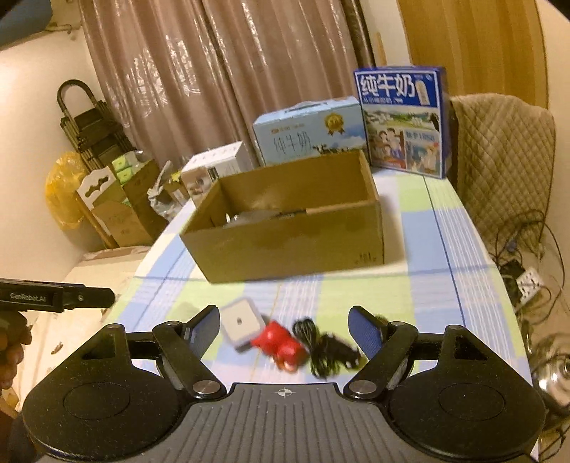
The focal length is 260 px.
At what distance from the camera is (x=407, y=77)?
0.46m

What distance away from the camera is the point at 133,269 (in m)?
1.17

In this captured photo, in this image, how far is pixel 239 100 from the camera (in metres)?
1.40

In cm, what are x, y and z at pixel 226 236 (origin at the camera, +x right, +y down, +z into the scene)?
(-9.3, -1.6, 42.4)

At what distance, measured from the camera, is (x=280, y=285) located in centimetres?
46.7

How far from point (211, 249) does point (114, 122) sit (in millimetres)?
1991

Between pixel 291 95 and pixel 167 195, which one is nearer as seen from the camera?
pixel 167 195

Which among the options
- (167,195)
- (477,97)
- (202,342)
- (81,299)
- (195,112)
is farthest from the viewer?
(195,112)

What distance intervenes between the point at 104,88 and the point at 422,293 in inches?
92.78

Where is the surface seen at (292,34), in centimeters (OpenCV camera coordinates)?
(4.4, -117.1, 113.0)

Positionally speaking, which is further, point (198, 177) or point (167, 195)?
point (167, 195)

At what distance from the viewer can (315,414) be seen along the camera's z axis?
0.160ft

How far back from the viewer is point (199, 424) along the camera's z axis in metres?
0.04

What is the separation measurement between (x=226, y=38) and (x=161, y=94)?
59.8 centimetres

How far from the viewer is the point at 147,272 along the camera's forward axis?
0.61 m

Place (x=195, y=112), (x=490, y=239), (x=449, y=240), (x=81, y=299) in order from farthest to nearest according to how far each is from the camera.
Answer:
(x=195, y=112) → (x=490, y=239) → (x=449, y=240) → (x=81, y=299)

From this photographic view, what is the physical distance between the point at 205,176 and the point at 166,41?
4.315 ft

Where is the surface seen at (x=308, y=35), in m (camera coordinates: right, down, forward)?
(0.129, -1.138, 1.107)

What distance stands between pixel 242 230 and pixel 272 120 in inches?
13.83

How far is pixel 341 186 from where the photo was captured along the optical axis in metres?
0.57

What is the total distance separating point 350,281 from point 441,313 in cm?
15.8

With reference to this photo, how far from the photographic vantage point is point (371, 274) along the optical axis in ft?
1.40

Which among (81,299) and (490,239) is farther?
(490,239)
